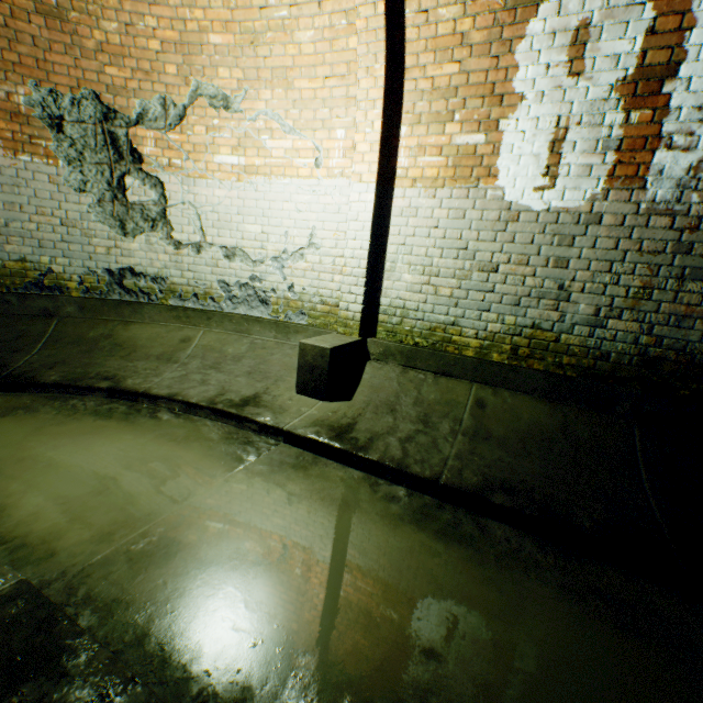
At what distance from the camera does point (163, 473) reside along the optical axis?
7.43 ft

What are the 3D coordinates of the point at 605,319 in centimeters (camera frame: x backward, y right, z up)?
(-300, 217, 28)

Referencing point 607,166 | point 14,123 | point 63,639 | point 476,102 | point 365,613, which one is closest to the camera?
point 63,639

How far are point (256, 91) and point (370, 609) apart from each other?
4.70m

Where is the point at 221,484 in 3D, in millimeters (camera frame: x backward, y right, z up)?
(-2223, -823, -844)

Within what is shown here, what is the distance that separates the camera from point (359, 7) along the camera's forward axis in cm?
301

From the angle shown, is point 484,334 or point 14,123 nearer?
point 484,334

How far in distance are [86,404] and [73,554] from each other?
189cm

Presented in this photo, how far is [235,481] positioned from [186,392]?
1.37 metres

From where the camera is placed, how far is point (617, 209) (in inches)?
112

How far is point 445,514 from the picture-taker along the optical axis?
2189mm

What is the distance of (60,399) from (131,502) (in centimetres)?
185

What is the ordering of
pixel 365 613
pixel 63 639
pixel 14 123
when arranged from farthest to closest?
pixel 14 123, pixel 365 613, pixel 63 639

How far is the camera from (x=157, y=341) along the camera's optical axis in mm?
4219

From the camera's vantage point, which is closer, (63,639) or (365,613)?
(63,639)

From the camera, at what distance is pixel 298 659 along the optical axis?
129cm

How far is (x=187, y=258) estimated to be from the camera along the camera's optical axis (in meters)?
4.46

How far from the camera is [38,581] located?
4.81ft

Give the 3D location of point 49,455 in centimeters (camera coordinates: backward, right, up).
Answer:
(-232, -199, -69)

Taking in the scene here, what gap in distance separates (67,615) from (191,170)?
4382 mm

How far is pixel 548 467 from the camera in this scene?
8.39ft

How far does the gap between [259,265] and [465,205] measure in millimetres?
2433

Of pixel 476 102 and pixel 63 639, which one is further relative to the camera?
pixel 476 102
